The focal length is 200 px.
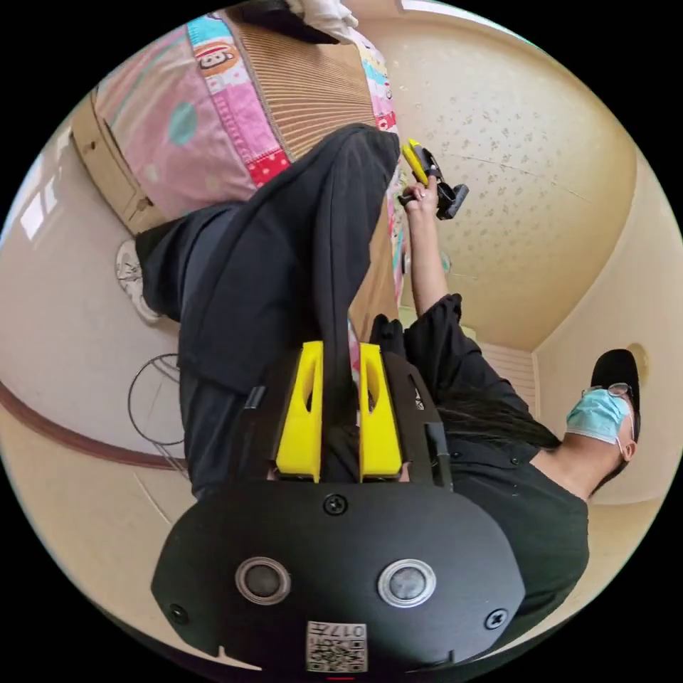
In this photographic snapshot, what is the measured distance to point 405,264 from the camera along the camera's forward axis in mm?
1848

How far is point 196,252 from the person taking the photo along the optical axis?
207 millimetres

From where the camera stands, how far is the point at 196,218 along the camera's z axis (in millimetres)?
209

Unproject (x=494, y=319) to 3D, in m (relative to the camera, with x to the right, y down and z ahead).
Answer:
(2.150, -0.427, 2.427)

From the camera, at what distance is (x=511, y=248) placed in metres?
1.49

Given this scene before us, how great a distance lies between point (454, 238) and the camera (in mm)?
1693

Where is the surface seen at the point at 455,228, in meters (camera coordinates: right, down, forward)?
(1.078, -1.190, 1.585)

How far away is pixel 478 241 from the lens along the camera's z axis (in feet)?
5.27

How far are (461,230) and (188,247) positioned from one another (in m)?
2.19

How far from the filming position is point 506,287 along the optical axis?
6.240ft

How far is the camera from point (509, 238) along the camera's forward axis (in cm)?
141.2

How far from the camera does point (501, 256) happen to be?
1.62m

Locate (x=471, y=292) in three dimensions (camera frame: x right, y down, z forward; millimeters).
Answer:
(1598, -720, 2208)
